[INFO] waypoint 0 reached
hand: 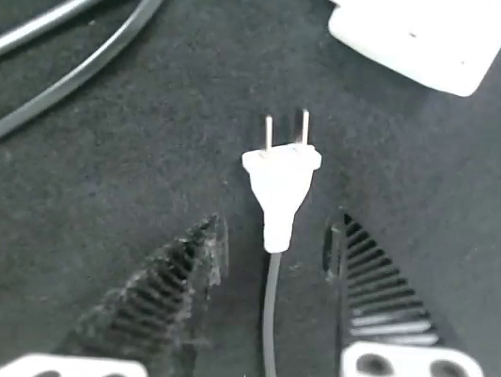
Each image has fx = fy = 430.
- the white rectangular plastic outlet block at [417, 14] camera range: 12.7 cm
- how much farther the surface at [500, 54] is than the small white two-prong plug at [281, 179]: 2.6 cm
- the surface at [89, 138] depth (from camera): 12.9 cm
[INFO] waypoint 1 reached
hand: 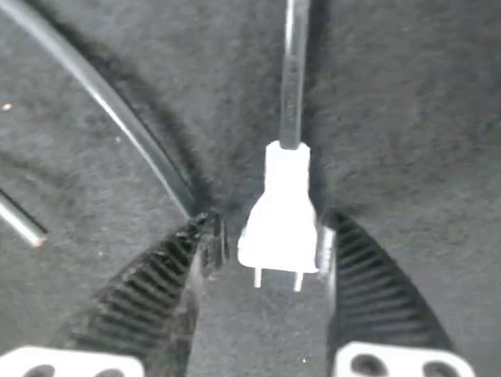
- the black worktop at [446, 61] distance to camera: 9.6 cm
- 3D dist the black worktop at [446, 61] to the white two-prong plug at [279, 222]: 5.6 cm
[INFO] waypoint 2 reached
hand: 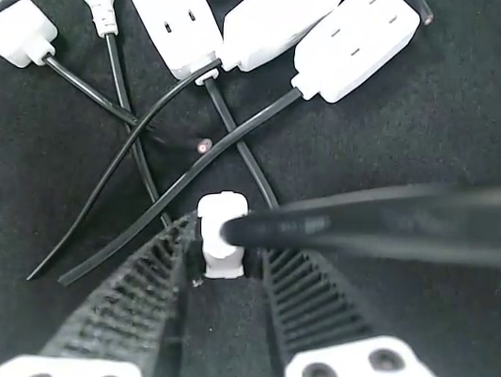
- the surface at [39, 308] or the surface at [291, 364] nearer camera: the surface at [291, 364]
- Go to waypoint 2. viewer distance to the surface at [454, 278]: 17.7 cm
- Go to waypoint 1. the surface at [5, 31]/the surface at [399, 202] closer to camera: the surface at [5, 31]
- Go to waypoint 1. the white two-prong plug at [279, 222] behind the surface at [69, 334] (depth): 2.9 cm
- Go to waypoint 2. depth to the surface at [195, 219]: 12.7 cm
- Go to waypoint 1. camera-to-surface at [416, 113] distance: 10.4 cm
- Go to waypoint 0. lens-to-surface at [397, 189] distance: 17.8 cm
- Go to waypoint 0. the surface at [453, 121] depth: 17.3 cm
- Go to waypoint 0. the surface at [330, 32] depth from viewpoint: 13.9 cm
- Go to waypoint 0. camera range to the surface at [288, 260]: 17.5 cm
